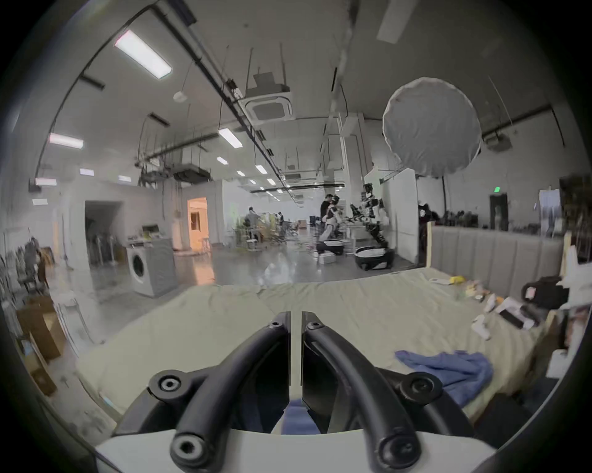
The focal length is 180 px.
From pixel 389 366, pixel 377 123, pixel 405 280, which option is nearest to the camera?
pixel 389 366

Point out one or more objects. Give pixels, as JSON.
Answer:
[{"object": "blue shirt", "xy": [454, 372]}]

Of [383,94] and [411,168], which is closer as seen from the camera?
[411,168]

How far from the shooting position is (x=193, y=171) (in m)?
5.821

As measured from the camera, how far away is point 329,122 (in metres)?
5.795

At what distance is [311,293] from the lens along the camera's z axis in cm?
103.4

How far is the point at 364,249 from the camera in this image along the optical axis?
119.03 inches

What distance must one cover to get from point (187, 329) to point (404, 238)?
143.36 inches

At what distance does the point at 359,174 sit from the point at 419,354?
644.0cm

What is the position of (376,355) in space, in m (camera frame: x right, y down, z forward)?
(0.266, 0.389, 0.455)

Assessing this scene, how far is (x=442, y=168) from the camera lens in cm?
105.3

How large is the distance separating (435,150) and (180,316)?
2067 mm

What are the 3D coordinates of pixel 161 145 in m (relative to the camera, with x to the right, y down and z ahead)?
(-5.969, -4.072, 5.580)

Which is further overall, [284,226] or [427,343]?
[284,226]

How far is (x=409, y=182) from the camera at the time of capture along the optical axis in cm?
264.0

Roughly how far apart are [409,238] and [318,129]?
6098 mm

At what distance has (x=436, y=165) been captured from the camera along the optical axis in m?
1.078

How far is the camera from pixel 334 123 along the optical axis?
6.046m
